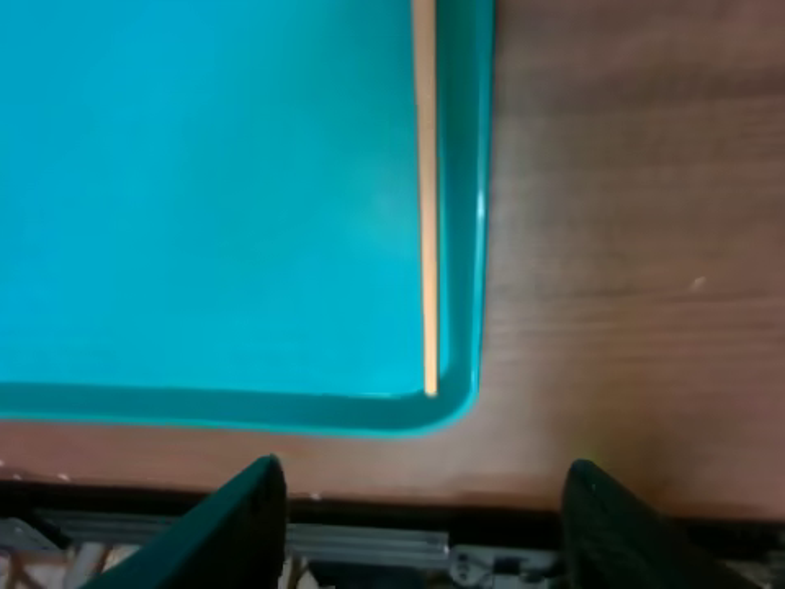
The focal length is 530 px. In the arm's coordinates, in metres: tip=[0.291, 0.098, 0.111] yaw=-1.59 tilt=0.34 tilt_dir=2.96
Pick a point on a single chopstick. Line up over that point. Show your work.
Single chopstick: at (424, 197)
Where the gripper would land: (443, 160)
Gap right in the image ≈ -0.007 m
Gap up in the image ≈ -0.015 m
Image right, in the arm's axes = (cos(yaw), sin(yaw)) = (cos(-1.59), sin(-1.59)) = (-0.019, -1.000)
Image up, in the arm's axes = (-sin(yaw), cos(yaw)) = (1.000, -0.019)
Move = gap right × image right + gap up × image up = -0.007 × (-0.019, -1.000) + (-0.015) × (1.000, -0.019) = (-0.015, 0.007) m
New position = tip + move = (0.291, 0.098) + (-0.015, 0.007) = (0.276, 0.105) m
Distance to move = √((-0.015)² + 0.007²) = 0.017 m
Already lined up (within 0.02 m)? 0.017 < 0.02, so yes
